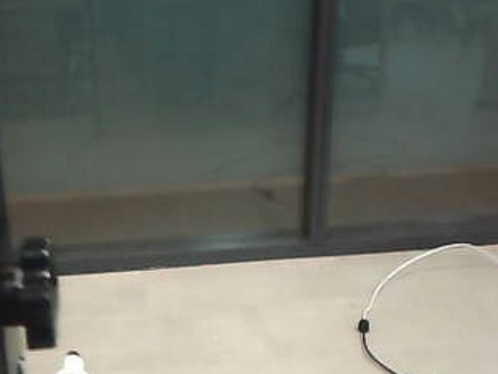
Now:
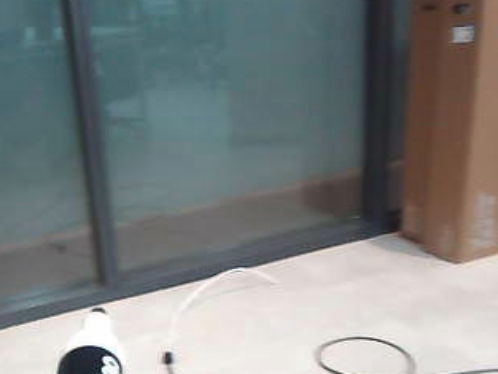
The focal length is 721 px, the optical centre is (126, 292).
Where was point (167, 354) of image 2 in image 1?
[363, 321]
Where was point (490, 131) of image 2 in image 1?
out of view
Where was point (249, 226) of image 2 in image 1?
[483, 201]
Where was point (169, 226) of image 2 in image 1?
[390, 188]
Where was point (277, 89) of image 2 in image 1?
out of view
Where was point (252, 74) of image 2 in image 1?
out of view
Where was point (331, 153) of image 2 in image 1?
out of view
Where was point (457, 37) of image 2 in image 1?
out of view
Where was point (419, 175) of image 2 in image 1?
out of view
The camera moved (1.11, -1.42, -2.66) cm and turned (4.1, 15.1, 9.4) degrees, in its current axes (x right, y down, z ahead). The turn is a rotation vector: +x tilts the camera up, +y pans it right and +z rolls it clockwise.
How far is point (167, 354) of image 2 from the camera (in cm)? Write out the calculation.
Match in image 1: (363, 321)
Lens distortion: small
Corrected for the turn = (363, 321) rotated by (-4.1, -15.1, -9.4) degrees = (172, 348)
Disparity in y = 348 - 354 = -6 px, too small to triangulate
Depth ~ 211.5 cm
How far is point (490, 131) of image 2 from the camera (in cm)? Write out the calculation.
Match in image 1: out of view, so can't triangulate
Depth ~ 228.2 cm
